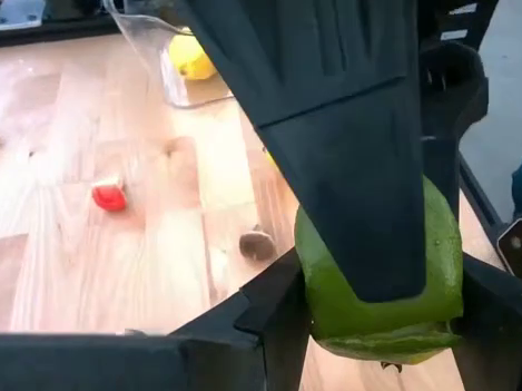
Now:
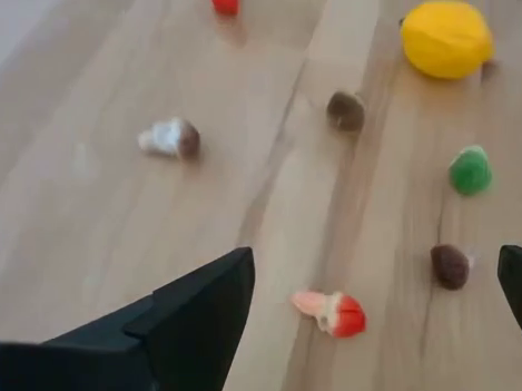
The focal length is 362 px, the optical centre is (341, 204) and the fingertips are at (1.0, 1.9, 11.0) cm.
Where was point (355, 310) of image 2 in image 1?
out of view
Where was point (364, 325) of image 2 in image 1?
out of view
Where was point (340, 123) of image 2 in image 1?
[255, 257]
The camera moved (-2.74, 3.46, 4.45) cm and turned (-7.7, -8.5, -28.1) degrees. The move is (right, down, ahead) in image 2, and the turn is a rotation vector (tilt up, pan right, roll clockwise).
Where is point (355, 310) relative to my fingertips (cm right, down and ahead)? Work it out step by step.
Match in image 1: out of view, so can't triangulate
Depth by eye ≈ 18.9 cm
Right of the camera = (x − centre x) × depth / focal length = (355 − 341) × 18.9 / 362 = 0.7 cm
Down from the camera = (y − centre y) × depth / focal length = (310 − 204) × 18.9 / 362 = 5.5 cm
Offset = (right, down, depth) − fingertips = (0.7, 5.5, 18.9) − (1.0, 1.9, 11.0) = (-0.3, 3.6, 7.9) cm
Is that point where the fingertips would close? no
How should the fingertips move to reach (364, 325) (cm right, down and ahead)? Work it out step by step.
Match in image 1: out of view, so can't triangulate
Depth by eye ≈ 19.1 cm
Right of the camera = (x − centre x) × depth / focal length = (364 − 341) × 19.1 / 362 = 1.2 cm
Down from the camera = (y − centre y) × depth / focal length = (325 − 204) × 19.1 / 362 = 6.4 cm
Offset = (right, down, depth) − fingertips = (1.2, 6.4, 19.1) − (1.0, 1.9, 11.0) = (0.2, 4.5, 8.1) cm
Is that point where the fingertips would close? no
